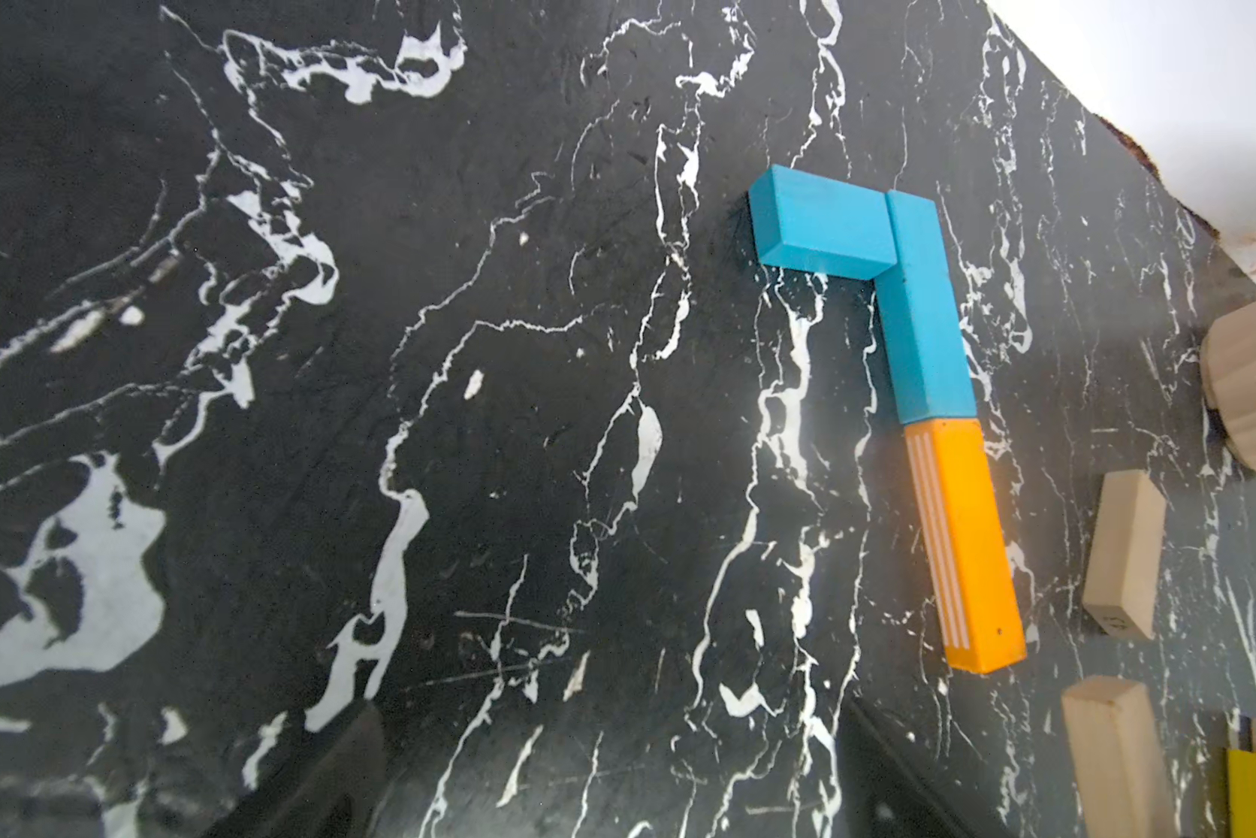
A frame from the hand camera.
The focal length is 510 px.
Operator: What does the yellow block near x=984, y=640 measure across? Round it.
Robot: 0.03 m
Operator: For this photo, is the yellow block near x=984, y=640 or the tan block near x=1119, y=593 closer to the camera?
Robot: the yellow block
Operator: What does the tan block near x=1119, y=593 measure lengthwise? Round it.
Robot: 0.08 m
